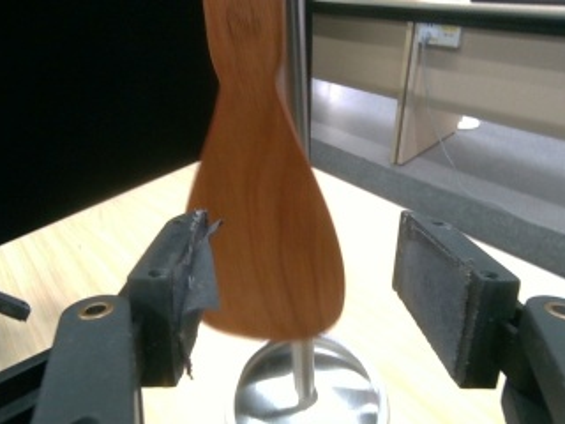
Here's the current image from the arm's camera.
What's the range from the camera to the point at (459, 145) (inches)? About 94.2 in.
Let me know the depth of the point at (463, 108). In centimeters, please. About 180.4 cm.
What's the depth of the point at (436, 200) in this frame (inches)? About 76.8 in.
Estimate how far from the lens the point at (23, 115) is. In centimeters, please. About 76.4 cm.
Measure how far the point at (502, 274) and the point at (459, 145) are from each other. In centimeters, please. About 257.9 cm.
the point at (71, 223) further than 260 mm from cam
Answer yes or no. Yes.
